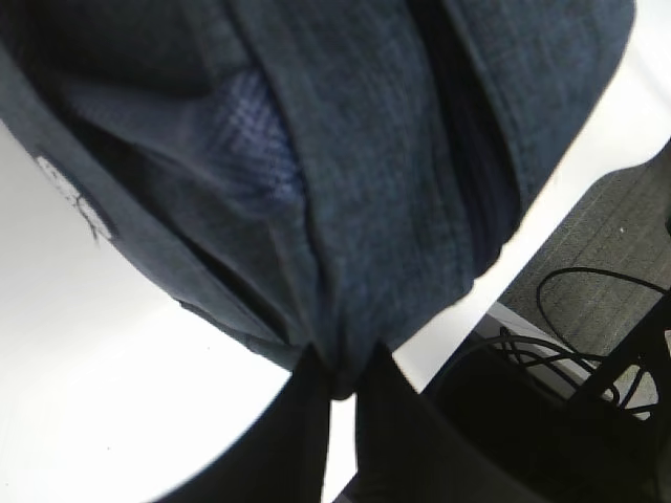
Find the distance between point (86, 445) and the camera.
24.8 cm.
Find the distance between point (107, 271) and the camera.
24.5 cm.
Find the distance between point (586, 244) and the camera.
115.2 cm.
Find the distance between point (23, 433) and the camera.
23.9 cm.
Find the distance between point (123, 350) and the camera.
25.0 cm.
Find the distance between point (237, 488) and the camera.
6.3 cm.
